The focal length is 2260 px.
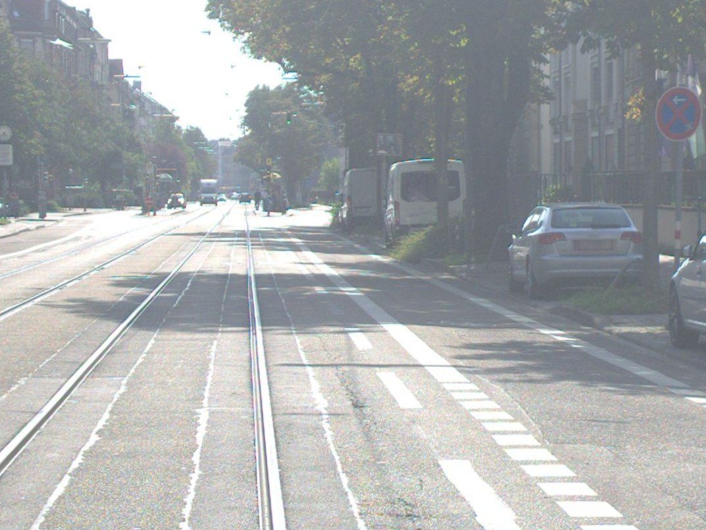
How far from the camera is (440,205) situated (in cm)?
6013

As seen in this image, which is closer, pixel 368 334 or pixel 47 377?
pixel 47 377

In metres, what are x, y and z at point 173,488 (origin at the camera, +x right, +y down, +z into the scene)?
(-0.89, 1.10, 11.26)

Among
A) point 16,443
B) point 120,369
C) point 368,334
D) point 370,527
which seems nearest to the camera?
point 370,527

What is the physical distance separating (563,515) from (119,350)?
10630 millimetres

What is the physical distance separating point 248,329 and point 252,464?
452 inches

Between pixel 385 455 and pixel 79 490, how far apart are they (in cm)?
216

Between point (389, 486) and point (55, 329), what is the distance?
1254 centimetres

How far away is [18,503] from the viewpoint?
10.6 metres

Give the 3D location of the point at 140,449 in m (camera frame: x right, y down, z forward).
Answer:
(-1.20, 1.04, 12.78)

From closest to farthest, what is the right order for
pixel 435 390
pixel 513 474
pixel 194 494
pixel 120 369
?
pixel 194 494 < pixel 513 474 < pixel 435 390 < pixel 120 369

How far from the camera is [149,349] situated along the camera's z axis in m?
20.7

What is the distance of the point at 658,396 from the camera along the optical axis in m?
16.4

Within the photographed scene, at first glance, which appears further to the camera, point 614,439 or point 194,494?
point 614,439

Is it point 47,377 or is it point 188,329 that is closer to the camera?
point 47,377

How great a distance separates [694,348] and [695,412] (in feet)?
20.4

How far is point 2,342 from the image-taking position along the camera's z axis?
21465mm

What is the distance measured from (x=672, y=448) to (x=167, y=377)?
18.2 ft

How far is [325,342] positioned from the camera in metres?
21.7

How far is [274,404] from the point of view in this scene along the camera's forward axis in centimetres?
1562

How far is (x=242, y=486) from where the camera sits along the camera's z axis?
1125cm

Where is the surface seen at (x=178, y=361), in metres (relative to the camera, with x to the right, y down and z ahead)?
(-1.46, 0.81, 19.06)

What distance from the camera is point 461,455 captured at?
1283 cm
